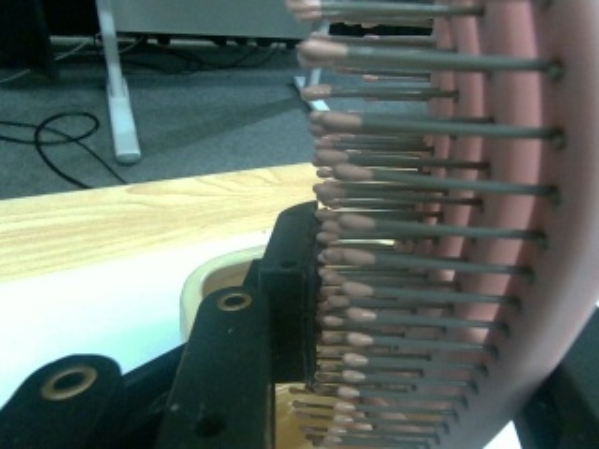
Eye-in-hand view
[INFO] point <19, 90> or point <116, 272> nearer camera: point <116, 272>
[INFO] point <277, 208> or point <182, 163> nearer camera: point <277, 208>
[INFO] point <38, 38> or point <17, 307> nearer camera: point <17, 307>
